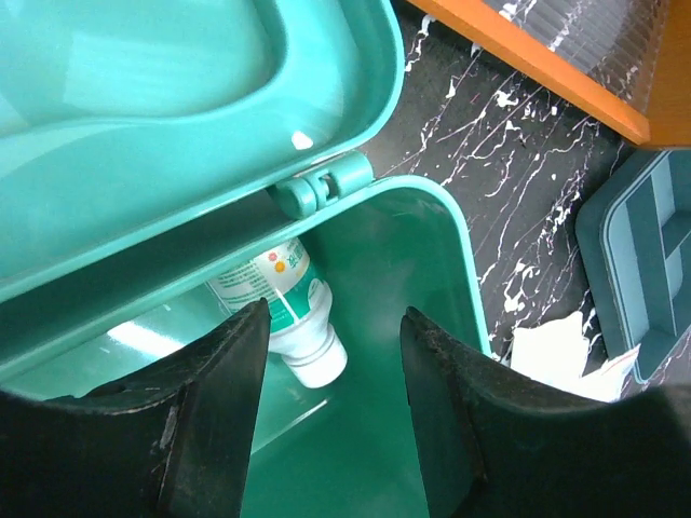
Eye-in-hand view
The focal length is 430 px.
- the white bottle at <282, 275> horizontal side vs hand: left
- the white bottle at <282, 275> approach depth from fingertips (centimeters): 2.6
